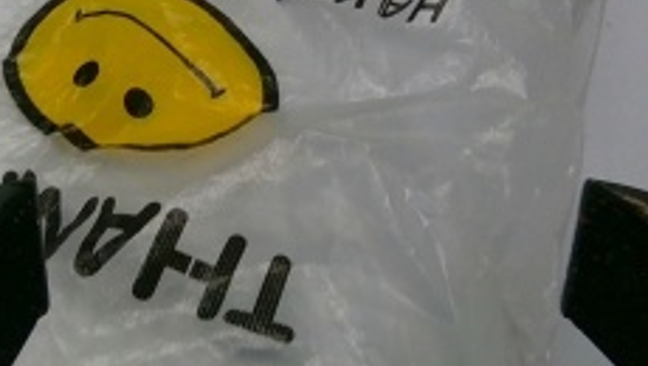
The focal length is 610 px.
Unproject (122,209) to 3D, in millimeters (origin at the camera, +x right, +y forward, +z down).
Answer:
(-67, 195, 9)

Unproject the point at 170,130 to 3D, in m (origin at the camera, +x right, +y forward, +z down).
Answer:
(-0.055, 0.213, -0.019)

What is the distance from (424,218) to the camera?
207 millimetres

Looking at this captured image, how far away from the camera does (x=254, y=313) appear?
0.579 feet

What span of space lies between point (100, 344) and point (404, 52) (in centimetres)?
15.6

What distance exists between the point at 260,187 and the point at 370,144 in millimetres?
41

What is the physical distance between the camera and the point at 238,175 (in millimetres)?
206

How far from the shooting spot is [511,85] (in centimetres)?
24.8

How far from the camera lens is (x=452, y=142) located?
229 mm

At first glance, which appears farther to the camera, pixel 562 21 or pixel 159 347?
pixel 562 21

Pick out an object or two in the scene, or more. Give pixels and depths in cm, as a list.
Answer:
- bag [209,178]: 20.6 cm

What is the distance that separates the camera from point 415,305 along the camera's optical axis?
0.615ft

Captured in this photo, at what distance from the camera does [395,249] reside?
19.9 centimetres

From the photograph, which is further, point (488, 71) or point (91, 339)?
point (488, 71)

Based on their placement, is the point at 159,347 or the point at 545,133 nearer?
the point at 159,347

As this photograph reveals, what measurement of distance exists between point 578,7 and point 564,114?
58 mm

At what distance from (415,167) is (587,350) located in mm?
76

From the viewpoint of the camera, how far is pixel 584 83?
253 mm
